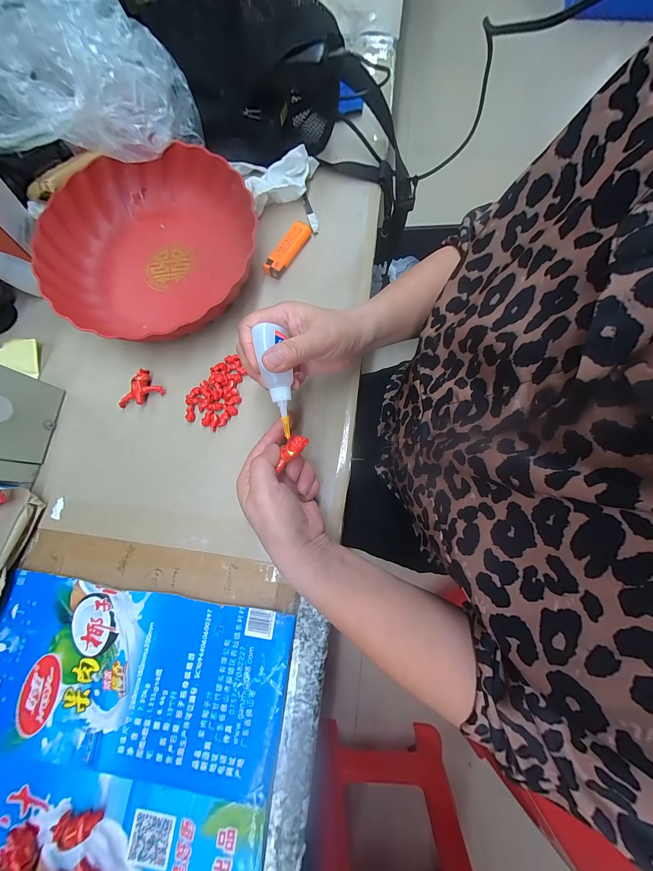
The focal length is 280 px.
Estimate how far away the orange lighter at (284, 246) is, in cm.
35.3
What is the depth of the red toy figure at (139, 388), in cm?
31.4
